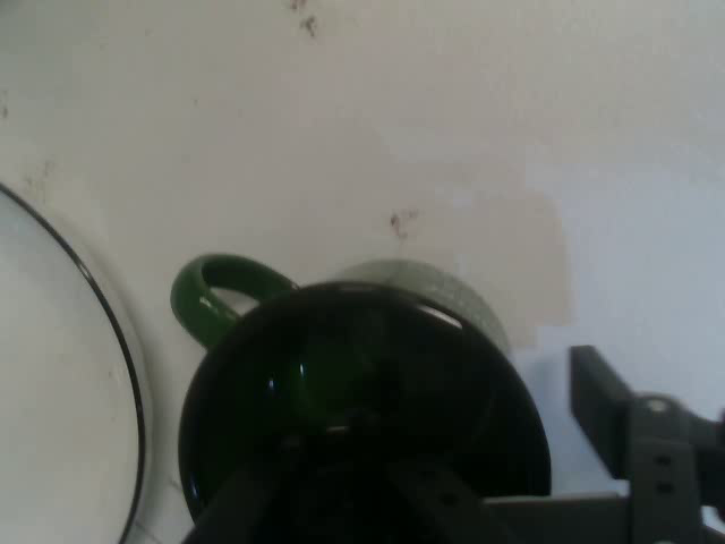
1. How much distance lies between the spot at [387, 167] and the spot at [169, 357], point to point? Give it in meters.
0.108 meters
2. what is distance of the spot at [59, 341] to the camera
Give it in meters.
0.257 meters
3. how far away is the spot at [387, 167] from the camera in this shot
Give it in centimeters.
23.3 centimeters
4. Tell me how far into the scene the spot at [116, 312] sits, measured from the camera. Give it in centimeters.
24.9 centimeters
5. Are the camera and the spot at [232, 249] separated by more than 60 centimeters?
no
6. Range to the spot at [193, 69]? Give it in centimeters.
23.6 centimeters
